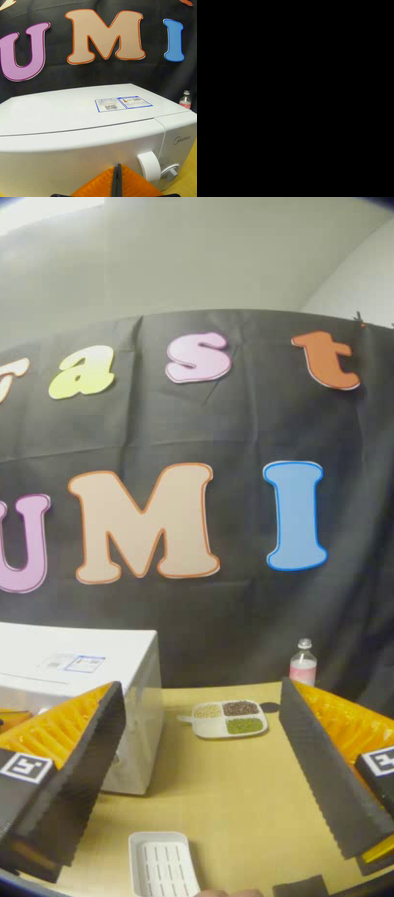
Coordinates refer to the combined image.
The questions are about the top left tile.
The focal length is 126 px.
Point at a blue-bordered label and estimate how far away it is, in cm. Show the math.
Position in the image: (125, 101)
Opposite edges: (96, 106), (145, 101)
Apparent size = √((145 − 96)² + (106 − 101)²) = 49 px
True size ≈ 8.0 cm
Distance = focal length × true size ÷ apparent size = 126 × 8.0 ÷ 49 = 20.6 cm
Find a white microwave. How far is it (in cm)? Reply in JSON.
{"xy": [66, 141], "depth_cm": 10.7}
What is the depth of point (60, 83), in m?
0.475
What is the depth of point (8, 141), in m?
0.097
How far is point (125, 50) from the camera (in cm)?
47.5
